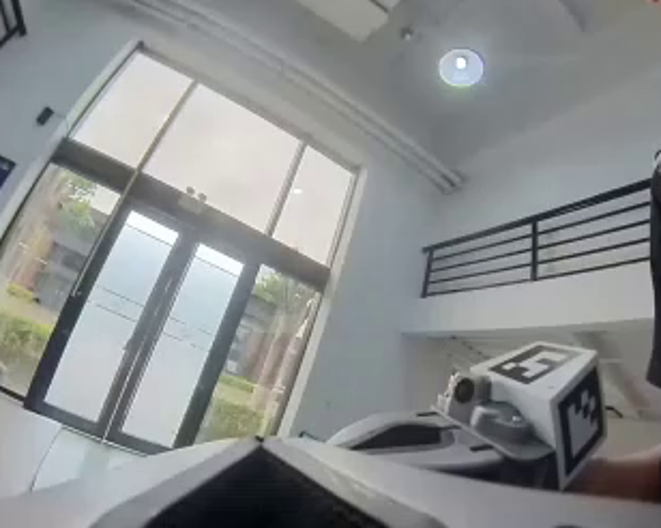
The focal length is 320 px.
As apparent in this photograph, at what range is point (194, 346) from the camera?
3063mm

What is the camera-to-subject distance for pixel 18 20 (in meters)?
2.049

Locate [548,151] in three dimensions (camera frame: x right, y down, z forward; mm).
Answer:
(2726, -1375, 3734)

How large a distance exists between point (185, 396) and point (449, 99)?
5280 millimetres

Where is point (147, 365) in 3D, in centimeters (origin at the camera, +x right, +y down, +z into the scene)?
(-177.5, 101.8, 275.7)

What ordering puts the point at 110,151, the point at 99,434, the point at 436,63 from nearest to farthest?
the point at 99,434 < the point at 110,151 < the point at 436,63

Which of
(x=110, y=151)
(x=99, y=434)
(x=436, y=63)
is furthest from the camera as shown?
(x=436, y=63)

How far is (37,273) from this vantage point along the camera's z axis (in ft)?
7.653

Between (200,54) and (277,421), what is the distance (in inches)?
178.65

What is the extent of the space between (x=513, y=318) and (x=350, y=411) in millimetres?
1997

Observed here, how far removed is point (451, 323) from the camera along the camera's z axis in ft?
12.355

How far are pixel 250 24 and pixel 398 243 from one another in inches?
138.30

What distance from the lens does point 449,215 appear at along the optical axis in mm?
4730

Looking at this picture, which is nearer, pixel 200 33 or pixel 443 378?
pixel 200 33

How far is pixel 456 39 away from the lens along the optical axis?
3896 mm

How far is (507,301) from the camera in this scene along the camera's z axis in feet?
10.964

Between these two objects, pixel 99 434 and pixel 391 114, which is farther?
pixel 391 114

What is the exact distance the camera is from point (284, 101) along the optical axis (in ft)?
12.870

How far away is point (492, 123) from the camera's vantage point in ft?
14.510

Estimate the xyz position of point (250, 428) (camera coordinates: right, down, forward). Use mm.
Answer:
(-820, 1798, 3204)

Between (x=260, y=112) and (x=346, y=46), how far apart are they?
157.7 cm

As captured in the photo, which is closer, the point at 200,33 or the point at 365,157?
the point at 200,33

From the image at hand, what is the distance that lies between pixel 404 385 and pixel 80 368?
147.52 inches
